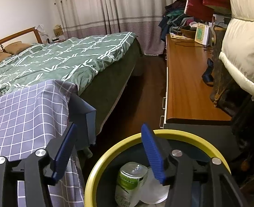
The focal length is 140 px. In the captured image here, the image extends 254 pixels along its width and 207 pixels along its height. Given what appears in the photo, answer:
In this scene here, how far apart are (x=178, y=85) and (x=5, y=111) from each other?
0.694 m

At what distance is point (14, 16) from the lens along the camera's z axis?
5.679ft

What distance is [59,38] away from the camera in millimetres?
2872

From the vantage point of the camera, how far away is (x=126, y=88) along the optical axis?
1893 millimetres

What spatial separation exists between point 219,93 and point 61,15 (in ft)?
11.390

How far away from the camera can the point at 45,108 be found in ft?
0.881

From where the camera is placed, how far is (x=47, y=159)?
0.217 ft

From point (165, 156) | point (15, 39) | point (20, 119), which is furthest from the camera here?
point (15, 39)

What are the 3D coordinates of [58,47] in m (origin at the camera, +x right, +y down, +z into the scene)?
(-0.959, -0.785, 1.718)

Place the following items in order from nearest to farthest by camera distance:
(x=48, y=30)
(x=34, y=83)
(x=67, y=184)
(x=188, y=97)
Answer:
1. (x=67, y=184)
2. (x=188, y=97)
3. (x=34, y=83)
4. (x=48, y=30)

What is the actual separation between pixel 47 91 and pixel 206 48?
4.264ft

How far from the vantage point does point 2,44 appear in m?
1.617

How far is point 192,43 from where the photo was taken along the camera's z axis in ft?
4.075

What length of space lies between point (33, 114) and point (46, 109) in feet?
0.112

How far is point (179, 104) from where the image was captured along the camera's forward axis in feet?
1.790

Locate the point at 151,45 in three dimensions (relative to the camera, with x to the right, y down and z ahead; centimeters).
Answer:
(50.6, -111.9, 261.0)

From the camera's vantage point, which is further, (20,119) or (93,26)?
(93,26)

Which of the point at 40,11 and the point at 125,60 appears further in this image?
the point at 40,11

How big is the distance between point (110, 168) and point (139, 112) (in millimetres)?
1273

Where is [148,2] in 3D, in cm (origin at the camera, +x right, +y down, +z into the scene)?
(46.8, -186.1, 214.9)

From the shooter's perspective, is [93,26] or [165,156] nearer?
[165,156]

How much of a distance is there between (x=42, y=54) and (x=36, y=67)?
586 millimetres

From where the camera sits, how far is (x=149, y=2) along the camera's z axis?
2.151 meters
